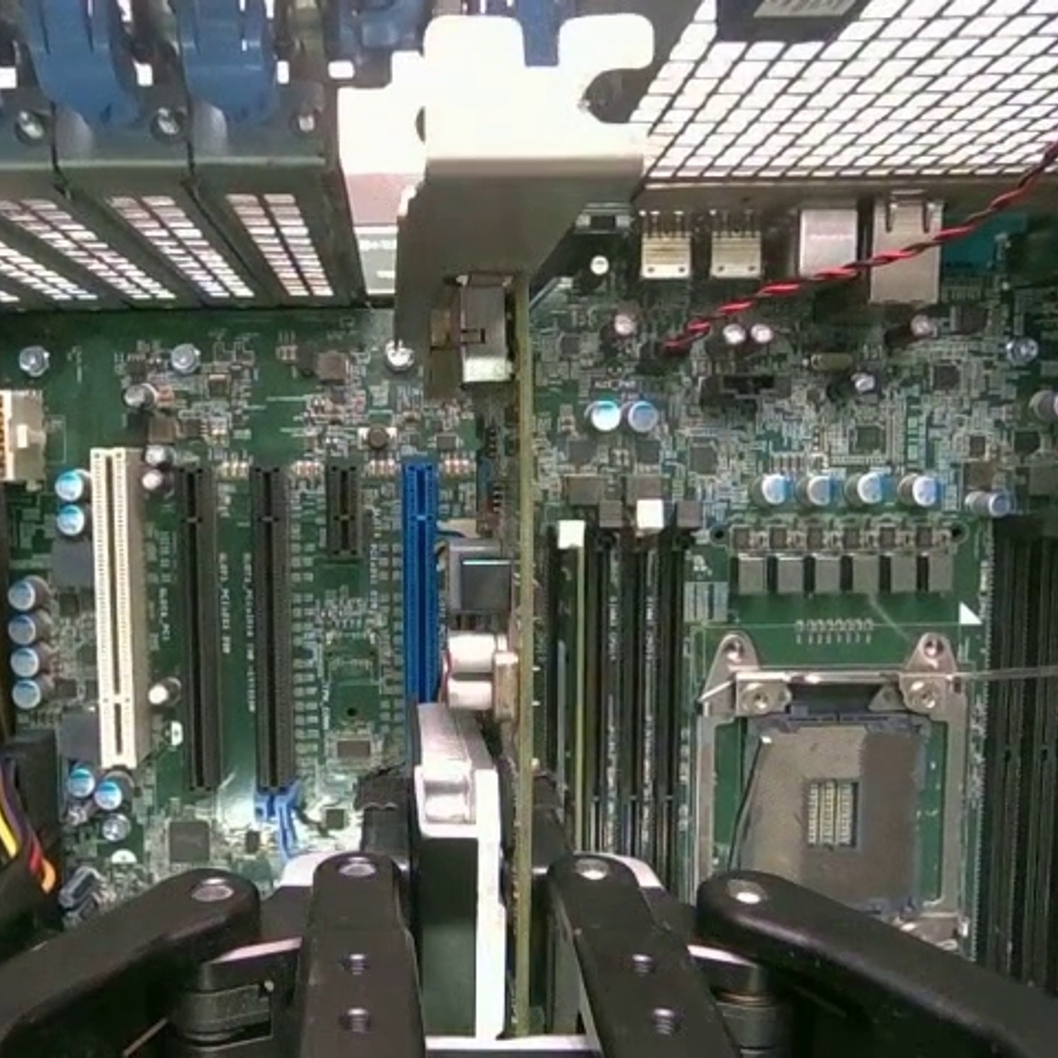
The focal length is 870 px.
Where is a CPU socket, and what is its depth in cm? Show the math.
Position in the image: (827, 792)
Opposite edges: (694, 780), (963, 789)
Size in pixels = sqrt((963 - 694)^2 + (789 - 780)^2) = 269 px
Actual size: about 7.7 cm
Distance = focal length * actual size / size in pixels = 870 * 7.7 / 269 = 24.9 cm
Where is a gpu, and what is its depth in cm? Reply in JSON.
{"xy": [519, 660], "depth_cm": 12.7}
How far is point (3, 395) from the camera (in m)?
0.218
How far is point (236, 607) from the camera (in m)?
0.243
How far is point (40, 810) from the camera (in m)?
0.232
